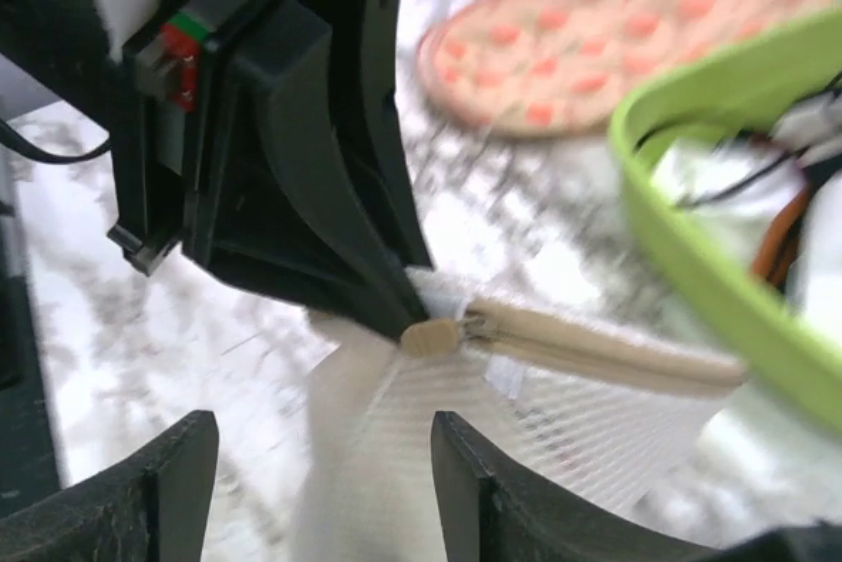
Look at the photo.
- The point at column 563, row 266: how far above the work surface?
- 0.0 cm.
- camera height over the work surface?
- 34.6 cm.
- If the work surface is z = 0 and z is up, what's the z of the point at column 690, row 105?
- 5.6 cm.
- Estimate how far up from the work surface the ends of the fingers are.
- 21.4 cm.
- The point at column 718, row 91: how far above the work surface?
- 5.6 cm.
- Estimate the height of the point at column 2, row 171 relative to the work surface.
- 0.0 cm.
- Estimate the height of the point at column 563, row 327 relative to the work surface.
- 20.0 cm.
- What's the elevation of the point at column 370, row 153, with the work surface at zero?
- 23.5 cm.
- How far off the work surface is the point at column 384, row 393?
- 16.0 cm.
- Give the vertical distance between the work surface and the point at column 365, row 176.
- 22.8 cm.
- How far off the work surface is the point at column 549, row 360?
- 19.5 cm.
